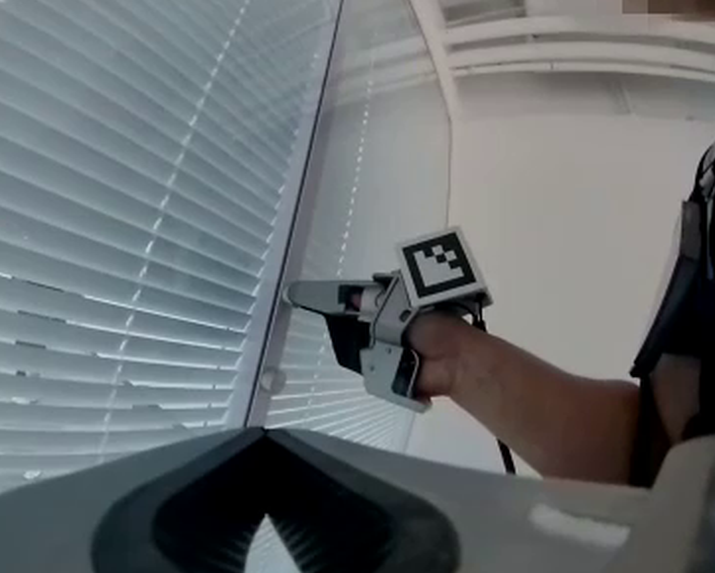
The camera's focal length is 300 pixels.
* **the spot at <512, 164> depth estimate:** 170.2 centimetres
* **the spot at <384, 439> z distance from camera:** 92.9 centimetres
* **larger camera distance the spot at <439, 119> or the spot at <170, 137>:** the spot at <439, 119>
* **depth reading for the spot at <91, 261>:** 16.2 centimetres
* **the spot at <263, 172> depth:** 33.1 centimetres
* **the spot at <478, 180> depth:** 173.2 centimetres
